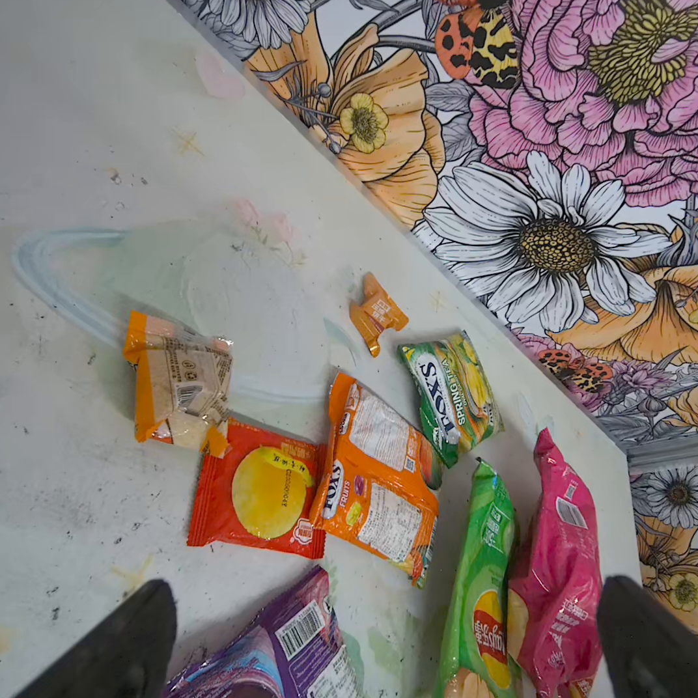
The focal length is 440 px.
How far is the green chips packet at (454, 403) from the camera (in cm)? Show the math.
Actual size: about 12.2 cm
Opposite edges: (432, 342), (470, 448)
Size in the image = sqrt((470 - 432)^2 + (448 - 342)^2) = 113 px
Depth = focal length * actual size / size in the image = 440 * 12.2 / 113 = 47.5 cm
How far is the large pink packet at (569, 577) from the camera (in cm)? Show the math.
Actual size: about 9.6 cm
Opposite edges: (510, 577), (601, 577)
Size in the image = 601 - 510 = 91 px
Depth = focal length * actual size / size in the image = 440 * 9.6 / 91 = 46.4 cm
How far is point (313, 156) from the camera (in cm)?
49.2
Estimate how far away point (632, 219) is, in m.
0.54
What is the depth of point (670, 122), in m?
0.45
